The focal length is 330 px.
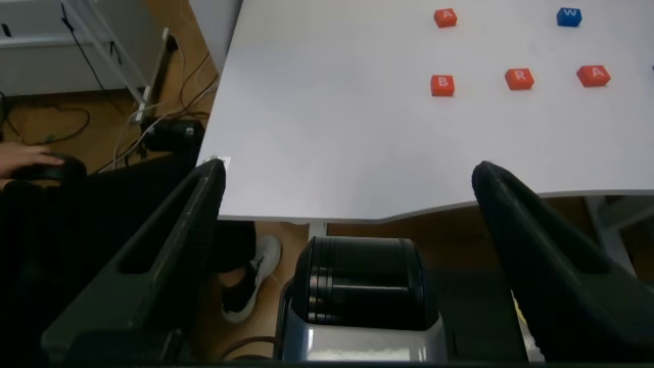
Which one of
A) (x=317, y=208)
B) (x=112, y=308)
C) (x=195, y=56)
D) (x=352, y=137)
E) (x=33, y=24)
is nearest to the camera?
(x=112, y=308)

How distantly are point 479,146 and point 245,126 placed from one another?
335 millimetres

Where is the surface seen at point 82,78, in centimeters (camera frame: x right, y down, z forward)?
(-103.2, -45.3, 141.1)

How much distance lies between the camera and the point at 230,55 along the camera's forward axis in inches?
22.58

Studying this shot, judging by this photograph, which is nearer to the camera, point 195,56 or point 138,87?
point 138,87

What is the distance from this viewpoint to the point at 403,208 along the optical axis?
1.354 feet

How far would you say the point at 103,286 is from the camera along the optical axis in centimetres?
7.1

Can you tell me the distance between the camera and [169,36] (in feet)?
5.379

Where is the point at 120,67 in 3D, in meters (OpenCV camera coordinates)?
(-0.809, -0.463, 1.317)

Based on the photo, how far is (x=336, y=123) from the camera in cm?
48.5

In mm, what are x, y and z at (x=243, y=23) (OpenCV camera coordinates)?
(-146, -302, 620)

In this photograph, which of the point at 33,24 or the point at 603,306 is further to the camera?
the point at 33,24

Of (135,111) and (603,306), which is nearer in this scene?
(603,306)

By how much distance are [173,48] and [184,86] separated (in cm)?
29.1

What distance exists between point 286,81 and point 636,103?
522mm

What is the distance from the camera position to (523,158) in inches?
17.34

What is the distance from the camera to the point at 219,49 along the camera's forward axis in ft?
1.878

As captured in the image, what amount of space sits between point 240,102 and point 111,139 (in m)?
1.200

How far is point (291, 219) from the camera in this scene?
41.7 cm

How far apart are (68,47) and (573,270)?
1681 mm

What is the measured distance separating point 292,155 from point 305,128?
51mm

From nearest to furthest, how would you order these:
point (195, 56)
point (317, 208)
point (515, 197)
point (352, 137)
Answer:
point (515, 197), point (317, 208), point (352, 137), point (195, 56)

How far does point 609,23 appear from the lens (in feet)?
1.861
